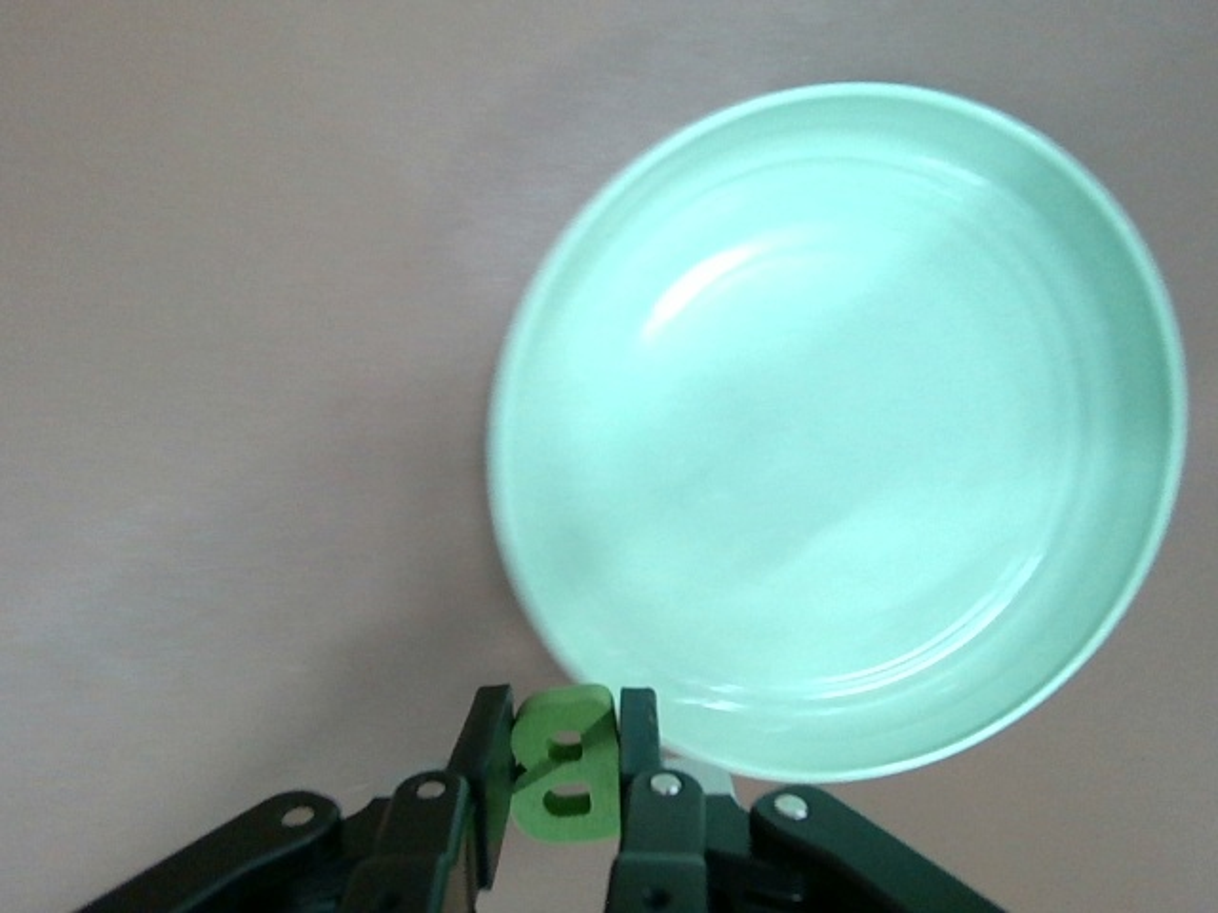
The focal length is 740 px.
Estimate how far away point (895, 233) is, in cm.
21.9
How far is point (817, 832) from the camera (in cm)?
10.3
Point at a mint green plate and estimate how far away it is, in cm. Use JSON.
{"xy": [838, 438], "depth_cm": 23.0}
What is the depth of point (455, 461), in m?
0.226
